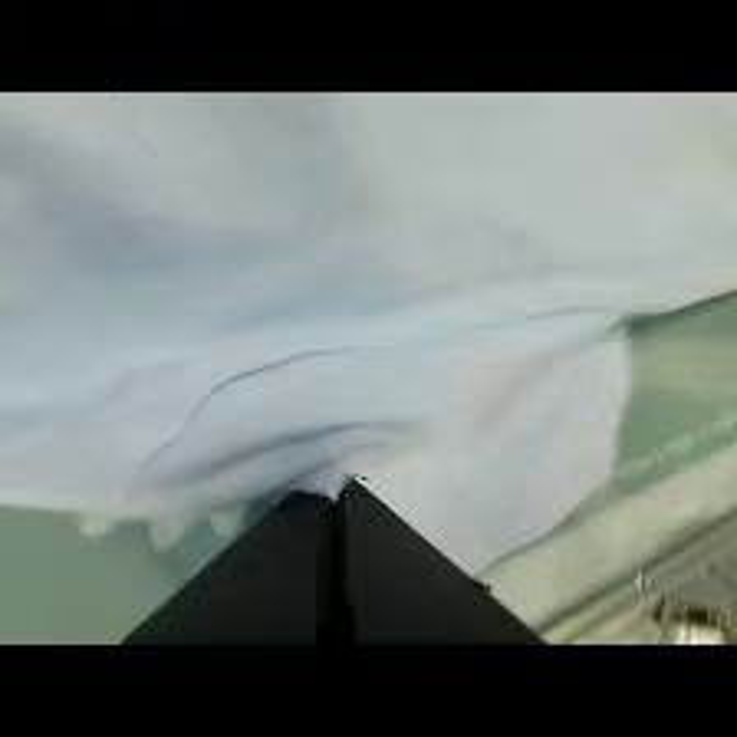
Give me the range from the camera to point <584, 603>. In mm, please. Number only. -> 375
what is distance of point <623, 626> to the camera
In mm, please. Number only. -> 403
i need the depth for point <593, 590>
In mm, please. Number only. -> 375
